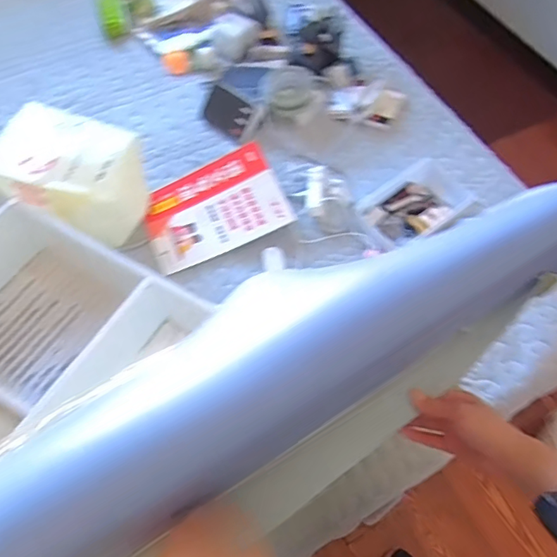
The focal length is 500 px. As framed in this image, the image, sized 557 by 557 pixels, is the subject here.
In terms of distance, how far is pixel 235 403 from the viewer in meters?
0.67

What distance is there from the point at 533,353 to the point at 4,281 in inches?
38.96

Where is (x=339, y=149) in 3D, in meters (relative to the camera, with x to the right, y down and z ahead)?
(0.145, -0.305, 1.174)

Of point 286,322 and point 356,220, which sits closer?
point 286,322

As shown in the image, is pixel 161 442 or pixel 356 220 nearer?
pixel 161 442

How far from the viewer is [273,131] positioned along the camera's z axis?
1.19 m

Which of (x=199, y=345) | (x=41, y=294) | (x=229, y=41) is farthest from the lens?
(x=229, y=41)

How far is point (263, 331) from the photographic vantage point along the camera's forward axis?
67.2cm

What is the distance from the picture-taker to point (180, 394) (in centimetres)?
64.7

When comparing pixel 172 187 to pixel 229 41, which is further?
pixel 229 41

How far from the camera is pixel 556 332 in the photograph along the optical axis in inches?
36.22

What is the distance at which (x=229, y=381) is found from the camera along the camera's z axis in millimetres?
669

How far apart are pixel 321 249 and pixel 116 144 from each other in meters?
0.45

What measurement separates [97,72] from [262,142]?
480 millimetres

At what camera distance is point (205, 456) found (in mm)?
654

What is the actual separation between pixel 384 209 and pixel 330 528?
24.71 inches

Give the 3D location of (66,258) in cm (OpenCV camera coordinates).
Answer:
(-40.7, -3.9, 97.7)

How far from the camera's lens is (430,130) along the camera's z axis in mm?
1194

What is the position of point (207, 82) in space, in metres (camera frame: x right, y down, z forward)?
(-0.175, -0.482, 1.231)

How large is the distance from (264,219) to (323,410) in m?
0.47

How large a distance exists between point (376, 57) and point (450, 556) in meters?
1.24

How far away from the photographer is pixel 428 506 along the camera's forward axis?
1.18 m

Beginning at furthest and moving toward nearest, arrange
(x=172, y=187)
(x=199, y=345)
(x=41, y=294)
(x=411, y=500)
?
(x=411, y=500), (x=172, y=187), (x=41, y=294), (x=199, y=345)
